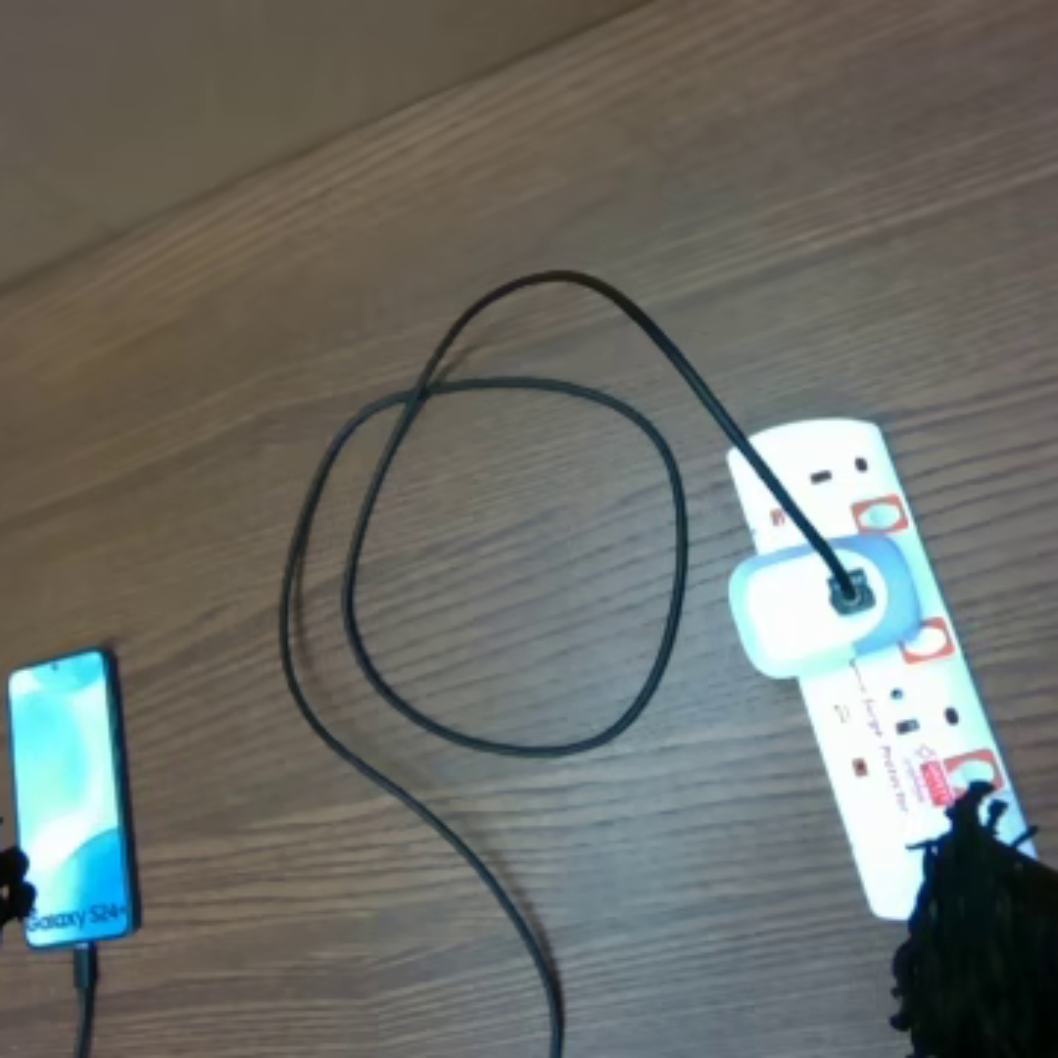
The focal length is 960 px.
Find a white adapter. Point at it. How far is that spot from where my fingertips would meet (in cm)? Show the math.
Where the fingertips would meet: at (462, 875), depth ≈ 9.5 cm
White adapter: at (874, 662), depth ≈ 38.9 cm
Ahead = object depth − fingertip depth = 38.9 − 9.5 = 29.4 cm
Right of the fingertips ≈ 16.8 cm
Down from the fingertips ≈ 2.2 cm
Distance = √(ahead² + right² + down²) = √(29.4² + 16.8² + 2.2²) = 33.9 cm
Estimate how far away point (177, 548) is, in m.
0.55
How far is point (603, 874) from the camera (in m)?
0.44
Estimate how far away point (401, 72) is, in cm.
52.6
